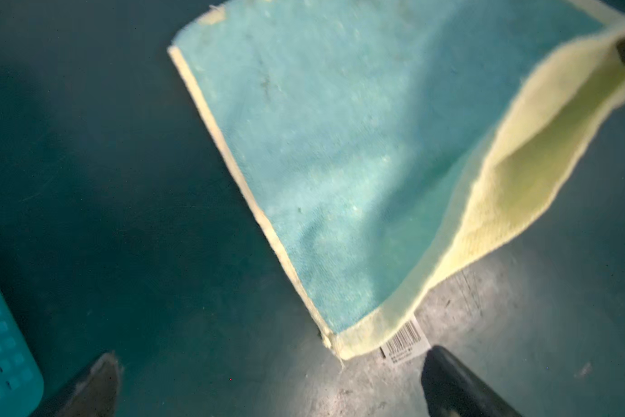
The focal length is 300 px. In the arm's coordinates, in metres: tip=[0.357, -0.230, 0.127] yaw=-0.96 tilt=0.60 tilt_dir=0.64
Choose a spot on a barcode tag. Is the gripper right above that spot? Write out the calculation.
Barcode tag: pixel (403, 340)
Spot straight below the gripper: (270, 287)
Offset right in the picture ≈ 0.088 m
Offset up in the picture ≈ -0.033 m
Picture right, in the arm's axes = (cos(yaw), sin(yaw)) = (cos(-0.96), sin(-0.96)) = (0.574, -0.819)
Picture up, in the arm's axes = (-sin(yaw), cos(yaw)) = (0.819, 0.574)
Move = offset right × picture right + offset up × picture up = 0.088 × (0.574, -0.819) + (-0.033) × (0.819, 0.574) = (0.023, -0.091) m
Goal = tip + move = (0.357, -0.230) + (0.023, -0.091) = (0.380, -0.321) m
Length of the move = √(0.023² + (-0.091)²) = 0.094 m
Lined up (within 0.02 m)? 0.094 ≥ 0.02, so no
